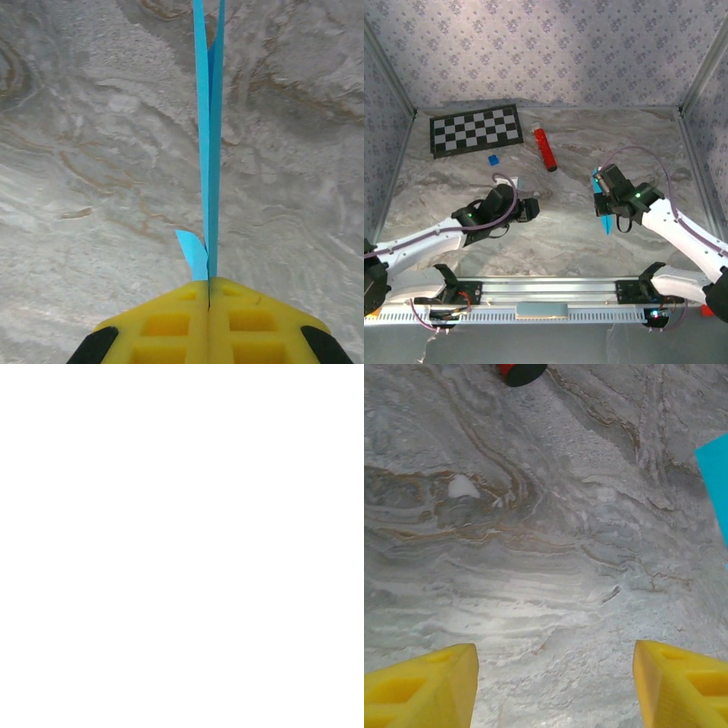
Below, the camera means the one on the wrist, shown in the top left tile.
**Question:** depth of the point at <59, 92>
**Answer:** 24.0 centimeters

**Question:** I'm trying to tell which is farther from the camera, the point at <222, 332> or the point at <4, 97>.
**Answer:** the point at <4, 97>

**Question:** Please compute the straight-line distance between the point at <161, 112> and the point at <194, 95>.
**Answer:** 3.0 centimeters

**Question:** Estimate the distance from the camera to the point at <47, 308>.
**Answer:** 22.9 centimeters

